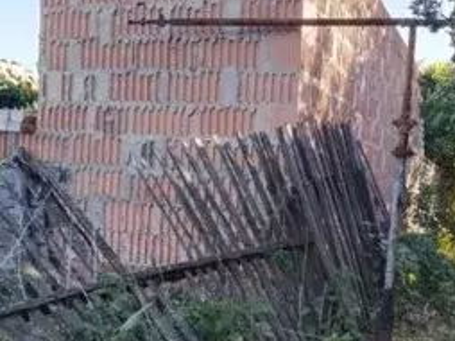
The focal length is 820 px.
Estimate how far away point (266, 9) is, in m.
4.65
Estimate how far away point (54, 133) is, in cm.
500.0
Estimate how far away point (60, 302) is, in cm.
297.9
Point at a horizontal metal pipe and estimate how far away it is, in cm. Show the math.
Location: (291, 22)
Opposite edges: (129, 22), (445, 22)
Apparent size = 445 - 129 = 316 px
Real size ≈ 180.0 cm
Depth = focal length · real size / apparent size = 820 · 180.0 / 316 = 467.1 cm
